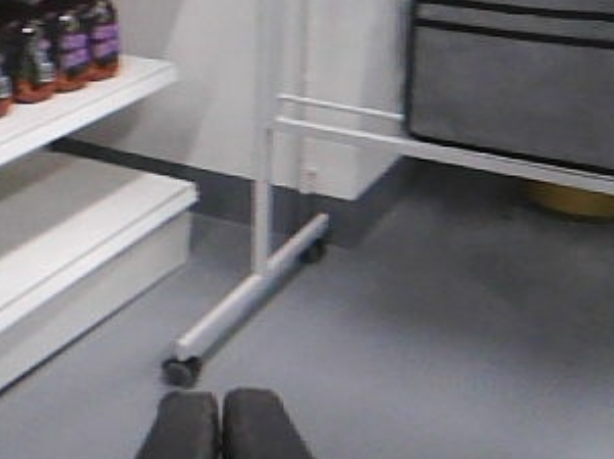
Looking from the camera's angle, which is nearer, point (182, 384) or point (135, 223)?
point (182, 384)

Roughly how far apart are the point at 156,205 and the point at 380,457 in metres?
0.698

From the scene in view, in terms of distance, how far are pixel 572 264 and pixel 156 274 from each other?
851 millimetres

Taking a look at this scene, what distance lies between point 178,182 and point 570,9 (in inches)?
35.23

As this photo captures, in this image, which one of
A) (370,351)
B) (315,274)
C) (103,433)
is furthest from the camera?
(315,274)

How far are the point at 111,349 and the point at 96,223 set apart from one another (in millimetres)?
249

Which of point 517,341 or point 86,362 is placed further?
point 517,341

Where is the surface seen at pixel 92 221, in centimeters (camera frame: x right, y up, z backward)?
(-40.4, 1.5, -187.8)

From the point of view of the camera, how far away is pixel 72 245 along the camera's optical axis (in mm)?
1785

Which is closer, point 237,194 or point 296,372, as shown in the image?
point 296,372

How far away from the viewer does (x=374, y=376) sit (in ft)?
5.701

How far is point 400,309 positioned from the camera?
1.942 meters

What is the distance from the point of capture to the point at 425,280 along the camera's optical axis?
204.4 cm

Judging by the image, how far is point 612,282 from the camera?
6.785ft

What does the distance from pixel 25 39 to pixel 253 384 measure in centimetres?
69.1

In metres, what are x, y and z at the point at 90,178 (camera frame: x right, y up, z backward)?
(-0.444, 0.105, -2.046)

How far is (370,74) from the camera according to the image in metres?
2.003

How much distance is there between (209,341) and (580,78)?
2.413 ft

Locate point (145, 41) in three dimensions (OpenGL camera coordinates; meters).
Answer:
(-0.347, 0.405, -2.151)

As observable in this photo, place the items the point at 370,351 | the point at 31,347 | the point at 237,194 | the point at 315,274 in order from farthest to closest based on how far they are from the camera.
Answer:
the point at 237,194 > the point at 315,274 > the point at 370,351 > the point at 31,347

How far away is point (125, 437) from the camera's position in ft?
5.119

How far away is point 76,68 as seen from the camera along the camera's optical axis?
1.746 meters

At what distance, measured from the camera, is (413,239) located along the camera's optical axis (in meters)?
2.208
